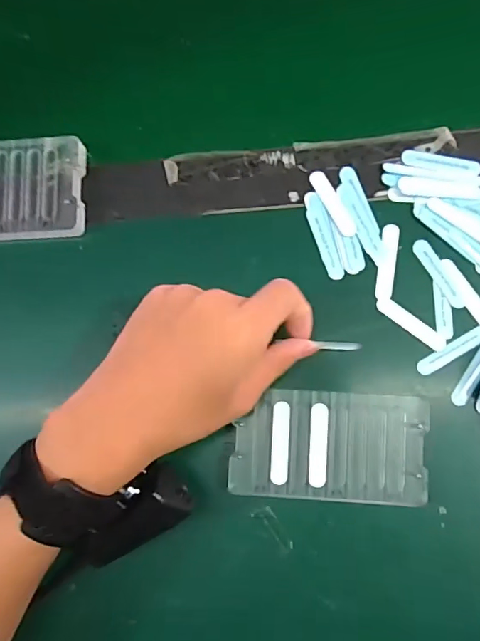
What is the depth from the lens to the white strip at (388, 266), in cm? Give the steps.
Opposite edges: (392, 224), (382, 299)
Actual size across the view ≈ 5.0 cm
Apparent size = √((392 − 382)² + (299 − 224)²) = 76 px
Focal length ≈ 470 px
Depth = focal length × actual size / apparent size = 470 × 5.0 / 76 = 30.9 cm
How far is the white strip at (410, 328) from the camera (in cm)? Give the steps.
Opposite edges: (377, 299), (444, 347)
Actual size across the view ≈ 5.3 cm
Apparent size = √((444 − 377)² + (347 − 299)²) = 82 px
Depth = focal length × actual size / apparent size = 470 × 5.3 / 82 = 30.4 cm
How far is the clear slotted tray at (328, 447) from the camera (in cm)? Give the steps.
Opposite edges: (234, 441), (424, 452)
Actual size across the view ≈ 12.1 cm
Apparent size = √((424 − 234)² + (452 − 441)²) = 190 px
Depth = focal length × actual size / apparent size = 470 × 12.1 / 190 = 29.9 cm
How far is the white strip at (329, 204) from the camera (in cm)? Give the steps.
Opposite edges: (313, 172), (353, 236)
Actual size across the view ≈ 5.1 cm
Apparent size = √((353 − 313)² + (236 − 172)²) = 75 px
Depth = focal length × actual size / apparent size = 470 × 5.1 / 75 = 32.0 cm
